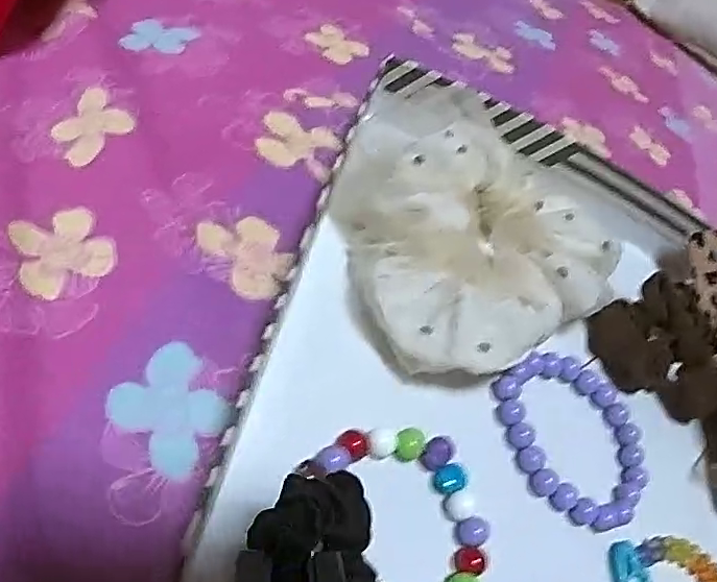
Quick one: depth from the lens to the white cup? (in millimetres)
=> Not in this picture.
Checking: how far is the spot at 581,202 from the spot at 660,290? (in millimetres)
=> Roughly 70 millimeters.
